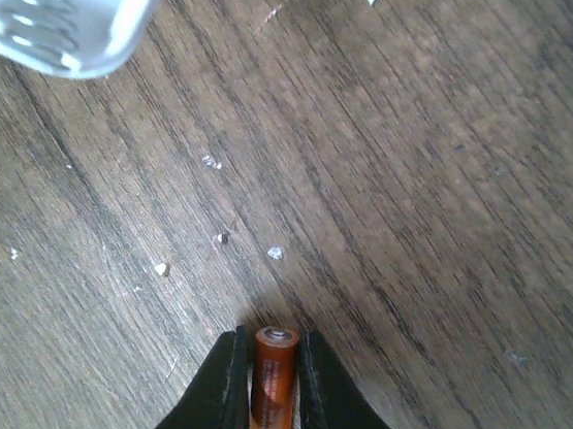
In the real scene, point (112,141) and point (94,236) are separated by 0.025m, point to point.
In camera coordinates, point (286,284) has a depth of 0.098m.
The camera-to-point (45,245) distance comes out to 0.108m.
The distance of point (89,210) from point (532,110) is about 0.107m.
